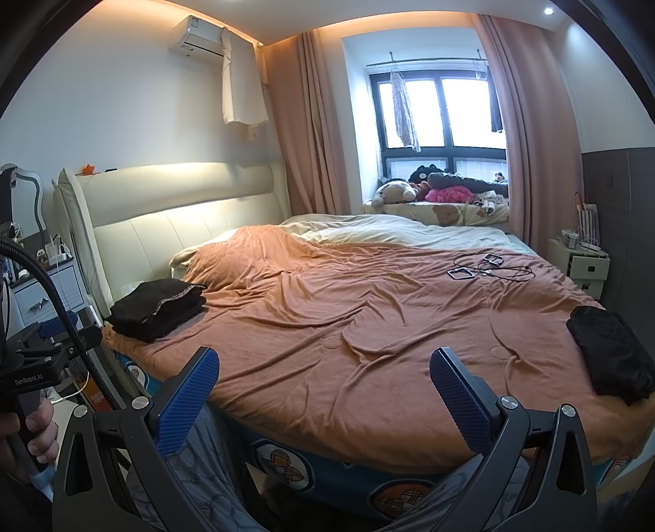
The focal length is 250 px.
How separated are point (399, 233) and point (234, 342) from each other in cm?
101.5

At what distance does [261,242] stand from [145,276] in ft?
2.014

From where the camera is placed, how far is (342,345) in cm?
52.2

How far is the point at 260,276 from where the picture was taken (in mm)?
1005

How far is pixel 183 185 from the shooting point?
131.5 cm

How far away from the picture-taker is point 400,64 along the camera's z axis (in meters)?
1.814

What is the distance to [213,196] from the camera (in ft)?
5.068

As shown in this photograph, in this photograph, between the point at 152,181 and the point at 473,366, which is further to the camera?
the point at 152,181

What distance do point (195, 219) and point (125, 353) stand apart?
99.8 cm

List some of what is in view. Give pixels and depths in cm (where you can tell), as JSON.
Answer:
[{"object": "blanket", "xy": [368, 319], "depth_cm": 62.5}, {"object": "nightstand", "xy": [581, 266]}]

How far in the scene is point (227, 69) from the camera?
1.378 meters

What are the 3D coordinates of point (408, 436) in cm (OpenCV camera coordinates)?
(10.9, 19.5, 29.0)

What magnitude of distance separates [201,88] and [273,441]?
212.3cm

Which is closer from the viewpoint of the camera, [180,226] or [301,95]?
[180,226]

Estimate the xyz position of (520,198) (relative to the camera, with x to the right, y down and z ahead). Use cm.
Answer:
(124.8, -54.8, 127.4)

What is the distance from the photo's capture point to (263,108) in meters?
1.744

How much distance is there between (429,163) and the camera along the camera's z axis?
2.250m

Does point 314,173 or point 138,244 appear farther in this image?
point 314,173
